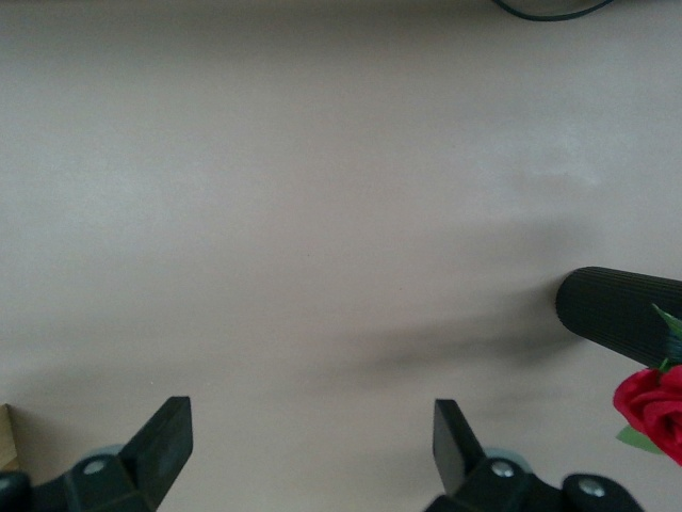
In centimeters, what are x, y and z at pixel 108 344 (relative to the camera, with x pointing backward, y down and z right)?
(-54.7, 11.5, -31.5)

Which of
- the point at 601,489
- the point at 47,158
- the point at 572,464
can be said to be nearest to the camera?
the point at 601,489

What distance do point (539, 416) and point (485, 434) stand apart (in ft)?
0.27

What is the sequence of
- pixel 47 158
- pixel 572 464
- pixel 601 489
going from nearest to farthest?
pixel 601 489 → pixel 47 158 → pixel 572 464

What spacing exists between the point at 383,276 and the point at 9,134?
512mm

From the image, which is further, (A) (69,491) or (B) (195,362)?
(B) (195,362)

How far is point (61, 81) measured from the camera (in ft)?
1.69

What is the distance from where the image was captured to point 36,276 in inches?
21.10

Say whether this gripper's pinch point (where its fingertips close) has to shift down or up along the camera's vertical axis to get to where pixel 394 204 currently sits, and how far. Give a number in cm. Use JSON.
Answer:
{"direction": "up", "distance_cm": 13.0}

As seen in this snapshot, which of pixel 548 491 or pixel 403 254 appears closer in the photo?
pixel 548 491

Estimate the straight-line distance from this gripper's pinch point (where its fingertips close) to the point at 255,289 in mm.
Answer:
399

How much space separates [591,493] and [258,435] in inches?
21.25

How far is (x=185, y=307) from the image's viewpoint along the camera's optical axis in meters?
0.55

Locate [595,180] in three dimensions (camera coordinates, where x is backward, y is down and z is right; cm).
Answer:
(-55.3, -10.4, 34.0)

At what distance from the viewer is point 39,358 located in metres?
0.55

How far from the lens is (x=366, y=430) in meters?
0.57

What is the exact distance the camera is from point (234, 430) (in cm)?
56.5

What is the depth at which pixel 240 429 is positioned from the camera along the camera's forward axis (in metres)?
0.56

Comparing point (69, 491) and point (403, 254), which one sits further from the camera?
point (403, 254)

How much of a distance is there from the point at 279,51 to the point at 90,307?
416mm

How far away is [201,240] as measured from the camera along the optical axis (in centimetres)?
54.0

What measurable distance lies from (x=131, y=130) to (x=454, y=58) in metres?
0.43

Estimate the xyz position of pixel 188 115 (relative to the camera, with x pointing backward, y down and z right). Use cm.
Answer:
(-52.5, -18.2, -19.9)

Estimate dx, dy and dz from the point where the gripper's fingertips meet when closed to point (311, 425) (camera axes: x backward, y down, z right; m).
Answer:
(-0.404, 0.171, -0.034)

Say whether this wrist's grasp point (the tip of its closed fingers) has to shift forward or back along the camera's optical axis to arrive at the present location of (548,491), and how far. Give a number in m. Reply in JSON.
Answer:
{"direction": "back", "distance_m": 0.061}

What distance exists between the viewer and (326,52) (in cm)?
52.5

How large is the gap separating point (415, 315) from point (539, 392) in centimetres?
21.1
